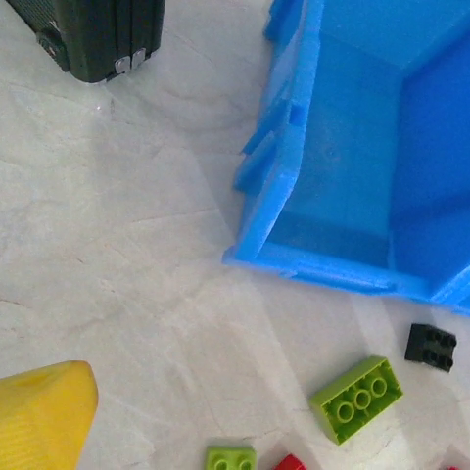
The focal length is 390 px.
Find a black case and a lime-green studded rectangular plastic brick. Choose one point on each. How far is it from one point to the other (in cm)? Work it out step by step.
Black case: at (99, 39), depth: about 20.9 cm
Lime-green studded rectangular plastic brick: at (353, 399), depth: about 27.0 cm
Offset in the image plane: about 26.9 cm
Depth offset = 27.0 - 20.9 = 6.1 cm
Distance = sqrt(offset in the image plane^2 + depth offset^2) = sqrt(26.9^2 + 6.1^2) = 27.6 cm
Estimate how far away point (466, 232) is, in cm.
25.5
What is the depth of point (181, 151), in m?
0.276
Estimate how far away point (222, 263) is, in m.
0.251
